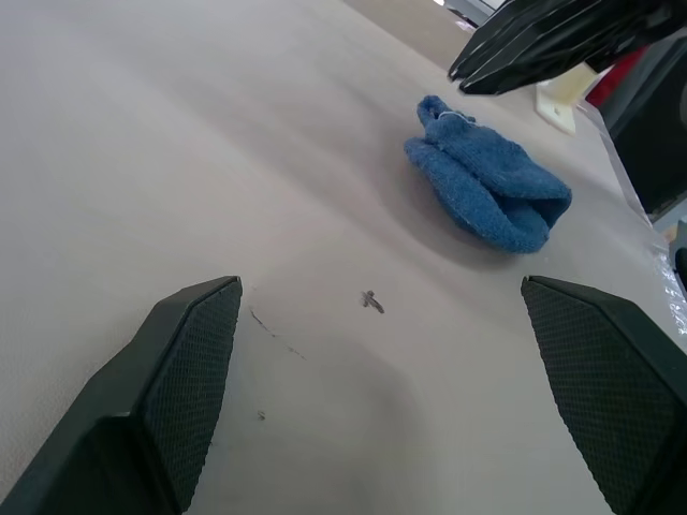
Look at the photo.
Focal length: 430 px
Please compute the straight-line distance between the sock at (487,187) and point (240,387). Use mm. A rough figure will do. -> 133
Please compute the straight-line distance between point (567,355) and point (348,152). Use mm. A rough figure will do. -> 134
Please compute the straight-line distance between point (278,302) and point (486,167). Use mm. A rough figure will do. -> 111
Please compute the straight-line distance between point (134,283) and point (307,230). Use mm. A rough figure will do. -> 59
